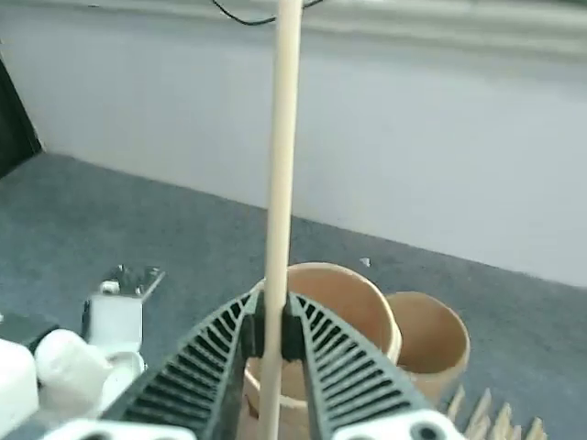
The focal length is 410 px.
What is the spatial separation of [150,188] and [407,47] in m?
0.460

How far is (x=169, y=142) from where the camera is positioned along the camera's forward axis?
0.637m

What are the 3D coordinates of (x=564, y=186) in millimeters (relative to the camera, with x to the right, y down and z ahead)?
(275, -36, 439)

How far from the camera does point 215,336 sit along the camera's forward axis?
10.3 cm

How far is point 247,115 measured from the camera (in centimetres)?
54.8

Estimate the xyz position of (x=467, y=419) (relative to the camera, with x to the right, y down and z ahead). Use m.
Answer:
(0.144, 0.177, 0.368)

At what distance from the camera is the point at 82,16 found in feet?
1.808

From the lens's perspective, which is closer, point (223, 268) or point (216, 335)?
point (216, 335)

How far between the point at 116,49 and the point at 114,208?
231mm

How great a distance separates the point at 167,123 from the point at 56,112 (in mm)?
233

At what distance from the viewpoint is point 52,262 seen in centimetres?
54.4

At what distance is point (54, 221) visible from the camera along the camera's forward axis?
61.6cm

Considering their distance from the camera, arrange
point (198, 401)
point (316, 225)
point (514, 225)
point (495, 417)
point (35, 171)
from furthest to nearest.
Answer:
point (35, 171) > point (316, 225) > point (514, 225) > point (495, 417) > point (198, 401)

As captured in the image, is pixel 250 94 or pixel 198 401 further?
pixel 250 94

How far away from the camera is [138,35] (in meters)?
0.535

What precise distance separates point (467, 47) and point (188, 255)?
1.329ft

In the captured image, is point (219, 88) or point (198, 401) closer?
point (198, 401)

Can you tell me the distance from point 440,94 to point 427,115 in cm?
2.6

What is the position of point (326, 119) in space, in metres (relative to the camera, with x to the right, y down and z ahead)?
(0.027, -0.123, 0.505)

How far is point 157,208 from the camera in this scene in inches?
25.11

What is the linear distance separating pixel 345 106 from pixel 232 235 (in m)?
0.235

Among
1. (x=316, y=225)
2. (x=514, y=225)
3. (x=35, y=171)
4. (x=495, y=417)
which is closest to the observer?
(x=495, y=417)

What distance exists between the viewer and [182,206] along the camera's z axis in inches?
25.15
